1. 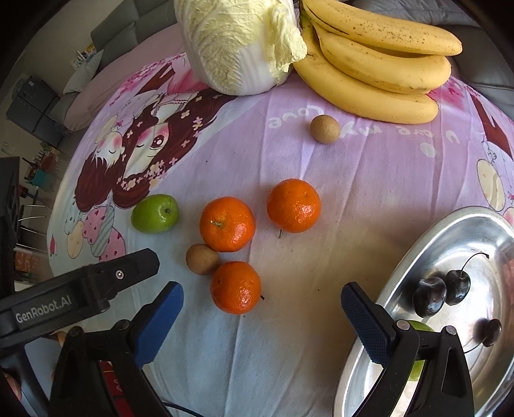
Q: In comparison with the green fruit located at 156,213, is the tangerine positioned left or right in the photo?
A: right
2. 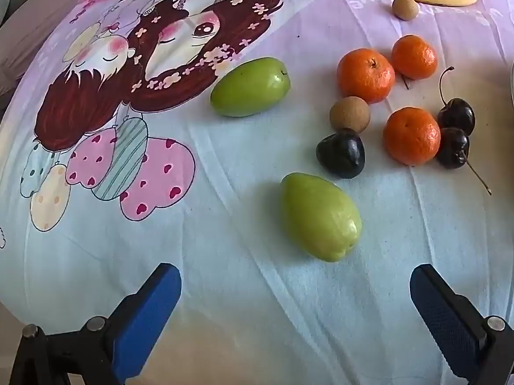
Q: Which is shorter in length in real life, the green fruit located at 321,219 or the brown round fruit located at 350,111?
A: brown round fruit
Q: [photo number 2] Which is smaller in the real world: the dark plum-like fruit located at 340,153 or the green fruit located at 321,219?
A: dark plum-like fruit
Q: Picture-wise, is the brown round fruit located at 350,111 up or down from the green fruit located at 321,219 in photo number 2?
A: up
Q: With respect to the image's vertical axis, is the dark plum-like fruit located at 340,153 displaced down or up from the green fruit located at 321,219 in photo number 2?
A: up
